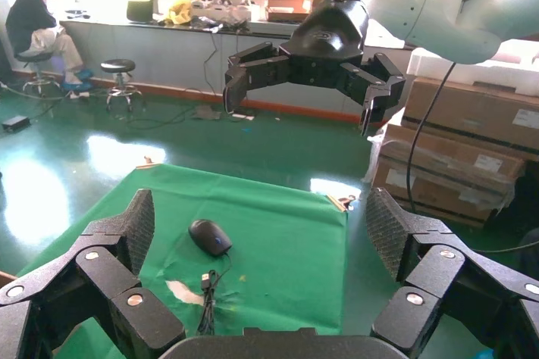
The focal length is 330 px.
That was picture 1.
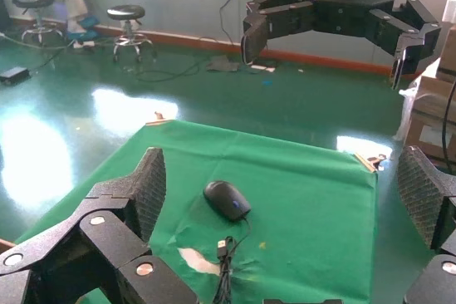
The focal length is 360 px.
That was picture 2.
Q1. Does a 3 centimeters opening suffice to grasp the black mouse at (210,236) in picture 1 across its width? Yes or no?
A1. No

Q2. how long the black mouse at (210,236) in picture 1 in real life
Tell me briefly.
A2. Judging from the image, the black mouse at (210,236) in picture 1 is about 9.6 centimeters long.

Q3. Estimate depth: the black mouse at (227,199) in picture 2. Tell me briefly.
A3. The black mouse at (227,199) in picture 2 appears at a camera distance of 66.3 centimeters.

